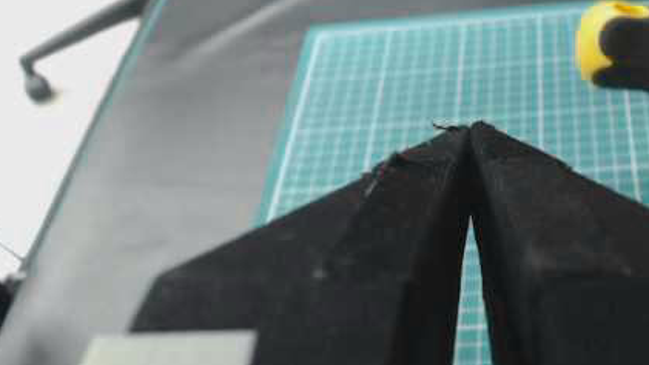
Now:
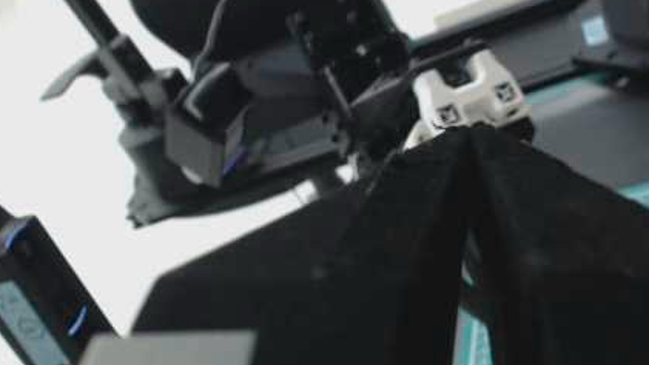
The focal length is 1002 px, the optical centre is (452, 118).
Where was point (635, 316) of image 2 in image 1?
on the gripper
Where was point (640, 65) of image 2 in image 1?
out of view
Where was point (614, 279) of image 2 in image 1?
on the gripper
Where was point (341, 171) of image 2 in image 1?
out of view
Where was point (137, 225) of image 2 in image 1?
out of view
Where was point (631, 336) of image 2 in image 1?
on the gripper
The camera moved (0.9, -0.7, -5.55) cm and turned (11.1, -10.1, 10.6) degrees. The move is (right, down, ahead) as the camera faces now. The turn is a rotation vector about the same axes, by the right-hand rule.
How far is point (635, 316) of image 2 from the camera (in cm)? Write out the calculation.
In image 1: it moves with the camera, so can't triangulate
Depth by eye ≈ 7.2 cm
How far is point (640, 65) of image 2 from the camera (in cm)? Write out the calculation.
In image 1: out of view, so can't triangulate
Depth by eye ≈ 76.7 cm
